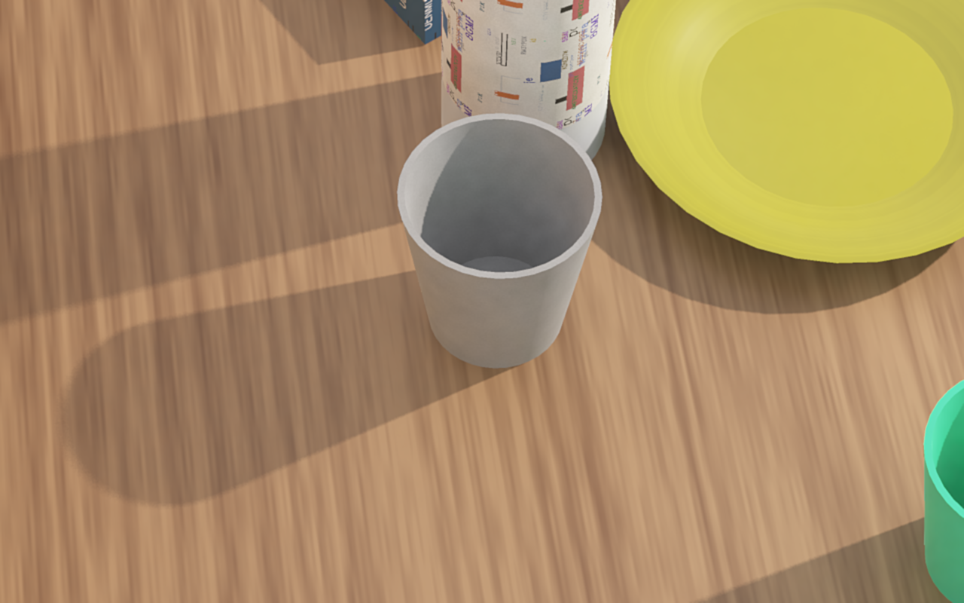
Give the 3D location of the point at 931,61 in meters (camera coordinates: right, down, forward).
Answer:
(0.211, -0.113, 1.370)

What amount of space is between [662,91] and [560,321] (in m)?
0.141

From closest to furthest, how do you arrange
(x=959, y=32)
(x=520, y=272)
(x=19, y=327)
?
(x=520, y=272)
(x=19, y=327)
(x=959, y=32)

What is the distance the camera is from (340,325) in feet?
4.220

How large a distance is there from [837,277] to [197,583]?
0.319 metres

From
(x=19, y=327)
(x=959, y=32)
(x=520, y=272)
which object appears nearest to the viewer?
(x=520, y=272)

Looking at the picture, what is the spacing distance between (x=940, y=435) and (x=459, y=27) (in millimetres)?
272

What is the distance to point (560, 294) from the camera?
1.233 m

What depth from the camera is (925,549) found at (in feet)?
3.981

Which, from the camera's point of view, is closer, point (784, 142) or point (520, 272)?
point (520, 272)

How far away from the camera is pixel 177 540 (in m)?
1.224

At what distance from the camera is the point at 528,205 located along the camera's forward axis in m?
1.276

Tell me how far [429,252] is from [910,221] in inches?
9.37

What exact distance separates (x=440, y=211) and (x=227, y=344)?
0.364 feet

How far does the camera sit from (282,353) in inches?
50.29

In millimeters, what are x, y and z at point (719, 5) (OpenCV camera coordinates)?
(112, -140, 1380)

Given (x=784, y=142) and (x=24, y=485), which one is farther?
(x=784, y=142)

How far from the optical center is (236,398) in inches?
49.77

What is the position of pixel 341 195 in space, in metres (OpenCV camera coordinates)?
(-0.064, -0.048, 1.326)

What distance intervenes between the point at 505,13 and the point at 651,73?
139 mm

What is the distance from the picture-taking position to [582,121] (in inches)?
51.37

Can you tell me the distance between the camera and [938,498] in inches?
45.30
